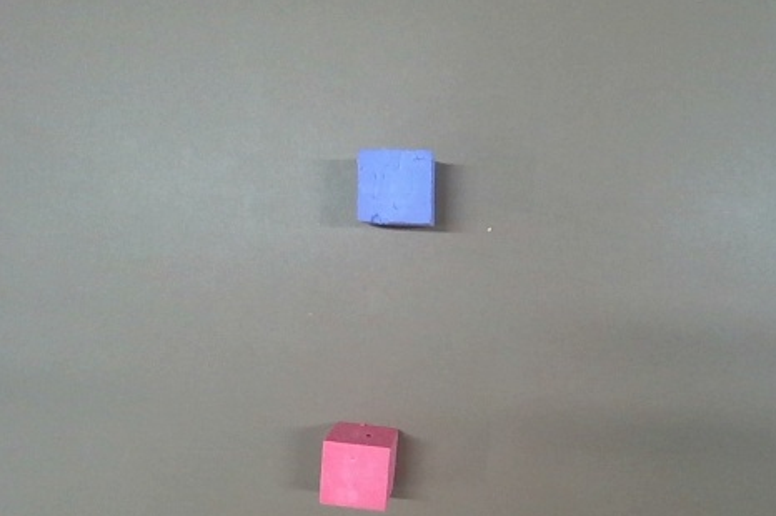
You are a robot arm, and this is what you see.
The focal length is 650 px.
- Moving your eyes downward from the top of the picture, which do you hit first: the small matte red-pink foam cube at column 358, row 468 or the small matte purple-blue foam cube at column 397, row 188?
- the small matte purple-blue foam cube
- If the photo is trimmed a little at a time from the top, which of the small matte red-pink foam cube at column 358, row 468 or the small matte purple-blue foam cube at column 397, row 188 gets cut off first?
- the small matte purple-blue foam cube
